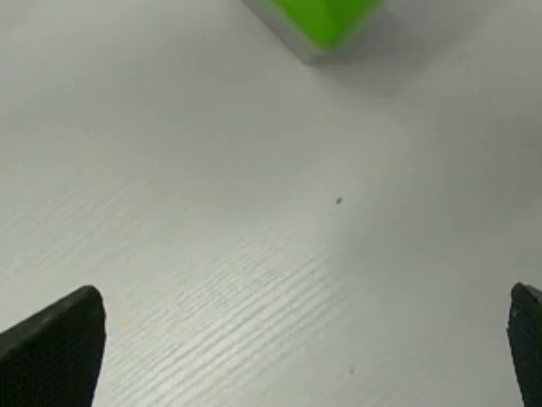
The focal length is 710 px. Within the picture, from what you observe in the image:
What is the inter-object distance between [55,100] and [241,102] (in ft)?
0.361

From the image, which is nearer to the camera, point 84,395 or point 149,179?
point 84,395

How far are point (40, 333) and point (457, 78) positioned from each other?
0.283 m

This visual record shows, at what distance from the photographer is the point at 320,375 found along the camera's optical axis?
32.7 centimetres

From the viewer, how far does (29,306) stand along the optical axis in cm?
37.3

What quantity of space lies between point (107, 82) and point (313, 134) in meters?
0.125

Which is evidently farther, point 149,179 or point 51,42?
point 51,42

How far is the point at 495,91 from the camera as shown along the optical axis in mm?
347

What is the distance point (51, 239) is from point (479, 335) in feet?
0.737

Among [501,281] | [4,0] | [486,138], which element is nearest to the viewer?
[501,281]

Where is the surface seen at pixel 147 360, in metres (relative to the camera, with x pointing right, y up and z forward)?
(-0.060, -0.077, 0.349)

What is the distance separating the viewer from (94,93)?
1.319 ft

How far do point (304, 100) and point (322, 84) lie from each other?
0.013 meters

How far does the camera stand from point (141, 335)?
0.353 metres

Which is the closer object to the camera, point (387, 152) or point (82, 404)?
point (82, 404)

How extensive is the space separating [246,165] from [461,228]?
0.114 m

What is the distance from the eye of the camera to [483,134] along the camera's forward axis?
1.124ft

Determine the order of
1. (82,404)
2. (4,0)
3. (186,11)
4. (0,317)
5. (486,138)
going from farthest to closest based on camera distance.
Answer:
(4,0), (186,11), (0,317), (486,138), (82,404)

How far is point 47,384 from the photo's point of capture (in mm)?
120

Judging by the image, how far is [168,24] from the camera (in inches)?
15.91

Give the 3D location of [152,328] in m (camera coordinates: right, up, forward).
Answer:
(-0.058, -0.062, 0.353)

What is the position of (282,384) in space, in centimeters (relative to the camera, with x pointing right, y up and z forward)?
(0.6, -8.4, 33.0)

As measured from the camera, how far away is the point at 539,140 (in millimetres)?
335
